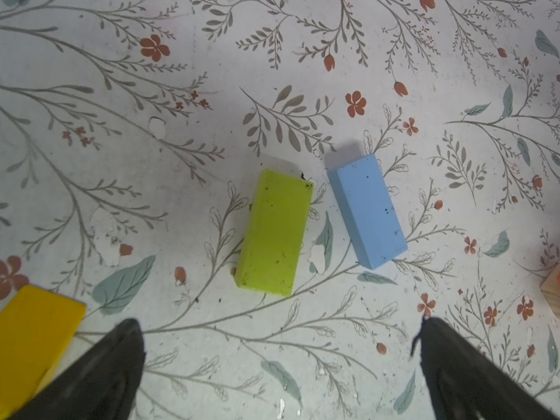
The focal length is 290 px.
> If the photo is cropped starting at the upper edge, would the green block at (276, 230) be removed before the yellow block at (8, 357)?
Yes
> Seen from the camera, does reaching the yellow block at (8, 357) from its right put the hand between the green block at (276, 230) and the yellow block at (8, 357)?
Yes
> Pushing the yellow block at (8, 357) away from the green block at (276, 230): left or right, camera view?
Left
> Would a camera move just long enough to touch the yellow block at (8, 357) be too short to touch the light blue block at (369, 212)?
Yes
